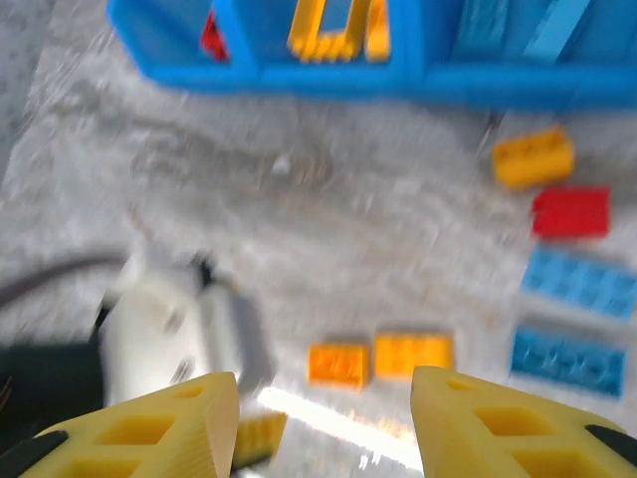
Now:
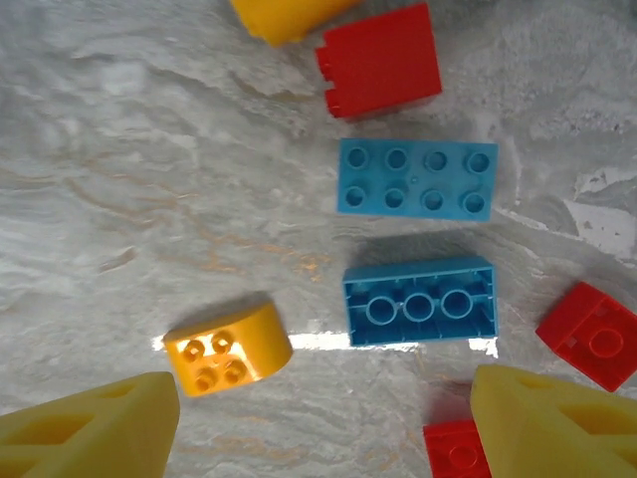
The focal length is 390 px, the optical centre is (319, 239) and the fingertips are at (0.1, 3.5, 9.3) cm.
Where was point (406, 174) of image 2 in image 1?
[573, 278]
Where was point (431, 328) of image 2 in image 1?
[570, 380]
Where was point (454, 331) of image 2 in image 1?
[588, 386]
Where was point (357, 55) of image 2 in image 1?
[559, 206]
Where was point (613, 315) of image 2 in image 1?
out of view
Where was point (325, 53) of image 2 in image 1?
[539, 201]
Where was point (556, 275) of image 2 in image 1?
out of view
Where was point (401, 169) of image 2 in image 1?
[571, 274]
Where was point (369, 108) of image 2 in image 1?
[560, 234]
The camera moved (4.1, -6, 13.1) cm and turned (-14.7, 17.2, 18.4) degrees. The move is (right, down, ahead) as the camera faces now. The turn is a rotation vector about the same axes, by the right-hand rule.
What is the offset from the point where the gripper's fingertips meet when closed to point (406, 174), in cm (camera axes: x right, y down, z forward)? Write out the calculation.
In image 1: (573, 278)
Lens distortion: small
Corrected for the turn = (573, 278) rotated by (14.7, -17.2, -18.4) degrees = (420, 123)
Parallax in y = 123 - 174 = -51 px
Pixels from centre = 123 - 239 = -116 px
Depth = (focal length × move down - pixels from centre × move ahead) / parallax = (390 × (-6) - (-116) × 13.1) / (-51) = (-2340 - (-1519.6)) / (-51) = -820.4 / (-51) = 16.1 cm
Right of the camera = (x - centre x) × depth / focal length = (406 - 319) × 16.1 / 390 = 3.6 cm
Down from the camera = (y - centre y) × depth / focal length = (174 - 239) × 16.1 / 390 = -2.7 cm
From the fingertips = (right, down, depth) - fingertips = (3.6, -2.7, 16.1) - (0.1, 3.5, 9.3) = (3.5, -6.2, 6.8) cm
If I closed now, would that point be between the fingertips? no
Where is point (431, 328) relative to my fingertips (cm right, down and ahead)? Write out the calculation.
In image 1: (570, 380)
Lens distortion: small
Corrected for the turn = (570, 380) rotated by (14.7, -17.2, -18.4) degrees = (435, 210)
Parallax in y = 210 - 328 = -118 px
Pixels from centre = 210 - 239 = -29 px
Depth = (focal length × move down - pixels from centre × move ahead) / parallax = (390 × (-6) - (-29) × 13.1) / (-118) = (-2340 - (-379.9)) / (-118) = -1960.1 / (-118) = 16.6 cm
Right of the camera = (x - centre x) × depth / focal length = (431 - 319) × 16.6 / 390 = 4.8 cm
Down from the camera = (y - centre y) × depth / focal length = (328 - 239) × 16.6 / 390 = 3.8 cm
From the fingertips = (right, down, depth) - fingertips = (4.8, 3.8, 16.6) - (0.1, 3.5, 9.3) = (4.7, 0.3, 7.3) cm
If I closed now, would that point be between the fingertips? no
